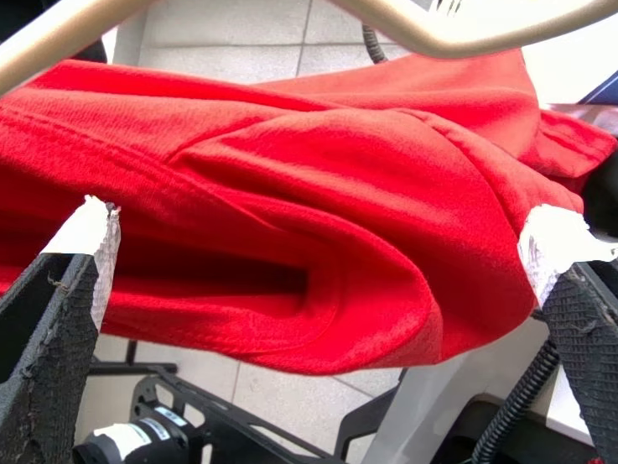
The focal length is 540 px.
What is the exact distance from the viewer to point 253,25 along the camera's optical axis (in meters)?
1.215

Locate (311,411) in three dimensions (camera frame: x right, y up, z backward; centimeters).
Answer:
(0.4, -35.4, -106.9)

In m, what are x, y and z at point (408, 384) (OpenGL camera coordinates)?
(0.117, -0.180, -0.646)

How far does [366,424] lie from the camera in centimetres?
68.9

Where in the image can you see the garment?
[284,190]

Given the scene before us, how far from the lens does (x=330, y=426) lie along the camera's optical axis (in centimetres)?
103.6

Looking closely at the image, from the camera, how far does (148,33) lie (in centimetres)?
149.0

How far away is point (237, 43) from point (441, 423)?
96.4 cm

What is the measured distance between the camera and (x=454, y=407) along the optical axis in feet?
1.944

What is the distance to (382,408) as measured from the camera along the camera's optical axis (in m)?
0.678

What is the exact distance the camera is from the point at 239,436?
1.604 ft

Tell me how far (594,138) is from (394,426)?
1.285 feet

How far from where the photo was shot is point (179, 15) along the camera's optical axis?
55.02 inches
